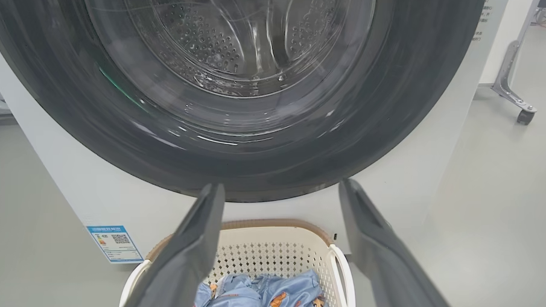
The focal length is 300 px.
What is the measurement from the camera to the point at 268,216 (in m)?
0.506

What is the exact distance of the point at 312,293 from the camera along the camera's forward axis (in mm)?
475

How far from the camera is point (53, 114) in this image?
0.352 meters

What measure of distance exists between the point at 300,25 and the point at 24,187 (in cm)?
89.7

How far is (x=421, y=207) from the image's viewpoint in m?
0.502

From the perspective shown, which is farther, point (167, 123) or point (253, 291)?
point (253, 291)

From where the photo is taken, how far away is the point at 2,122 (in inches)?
43.62

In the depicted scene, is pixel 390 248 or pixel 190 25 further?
pixel 190 25

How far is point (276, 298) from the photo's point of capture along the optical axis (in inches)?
19.06

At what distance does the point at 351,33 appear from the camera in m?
0.341

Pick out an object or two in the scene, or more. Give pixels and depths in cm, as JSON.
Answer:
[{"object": "wheeled stand leg", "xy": [516, 105], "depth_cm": 101.4}, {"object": "basket", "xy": [263, 246], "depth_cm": 52.6}]

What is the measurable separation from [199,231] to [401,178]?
0.437 meters

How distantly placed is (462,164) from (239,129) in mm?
728

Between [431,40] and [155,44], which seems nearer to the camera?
[431,40]

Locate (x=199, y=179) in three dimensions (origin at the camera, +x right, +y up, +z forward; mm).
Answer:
(-101, -36, 409)

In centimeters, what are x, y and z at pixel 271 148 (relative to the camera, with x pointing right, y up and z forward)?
(-0.2, 0.6, 39.7)

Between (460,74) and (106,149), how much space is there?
46.1 centimetres

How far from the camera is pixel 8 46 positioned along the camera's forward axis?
0.301 m
